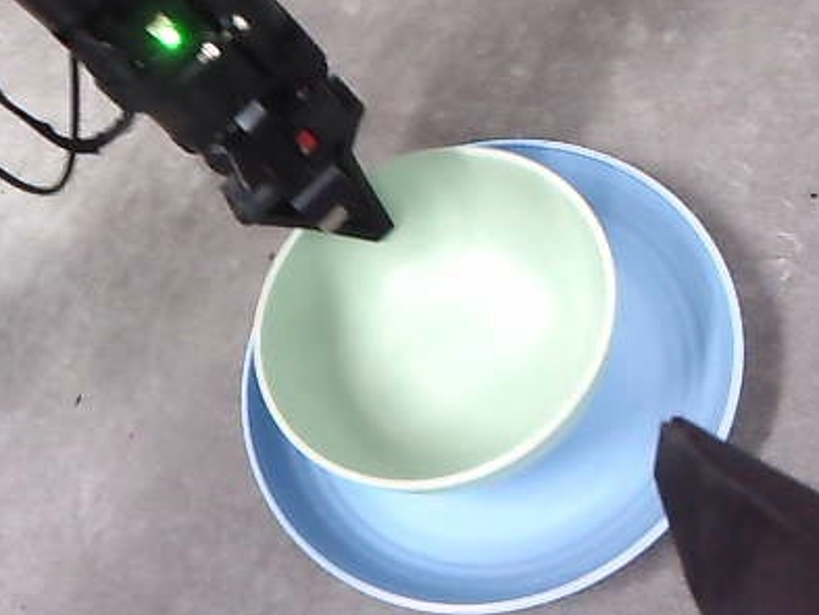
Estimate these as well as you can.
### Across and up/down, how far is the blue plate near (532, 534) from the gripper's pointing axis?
To center the blue plate near (532, 534) on the tool axis, the gripper moves 7.9 centimeters to the right and 15.5 centimeters down.

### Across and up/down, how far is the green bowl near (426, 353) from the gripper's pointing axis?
Aligning the claw with the green bowl near (426, 353) in the end effector's frame takes 4.7 centimeters to the right and 11.6 centimeters down.

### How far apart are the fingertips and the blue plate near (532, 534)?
Measured at the fingertips, my distance to the blue plate near (532, 534) is 24.4 centimeters.

